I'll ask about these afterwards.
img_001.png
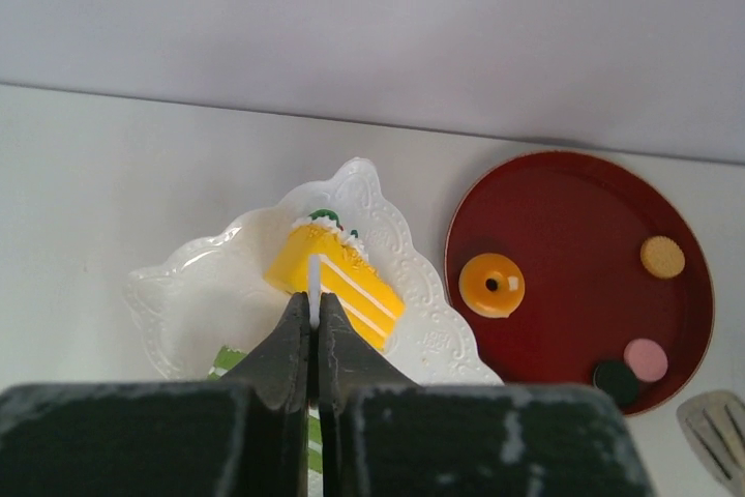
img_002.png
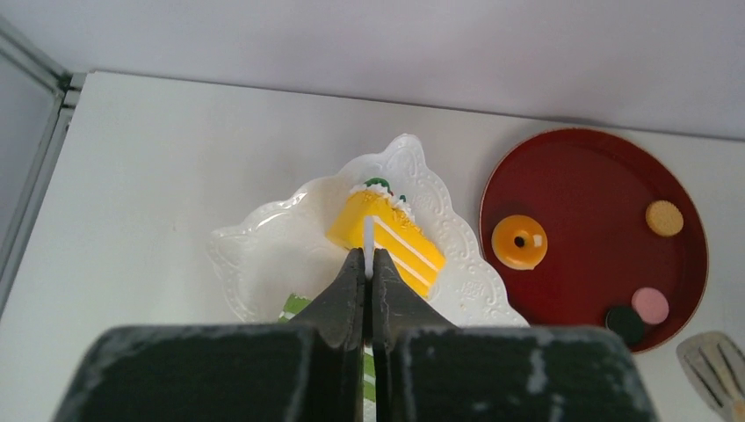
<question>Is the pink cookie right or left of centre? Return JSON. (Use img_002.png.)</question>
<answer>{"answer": "right"}</answer>
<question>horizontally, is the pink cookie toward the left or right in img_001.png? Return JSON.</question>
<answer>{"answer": "right"}</answer>
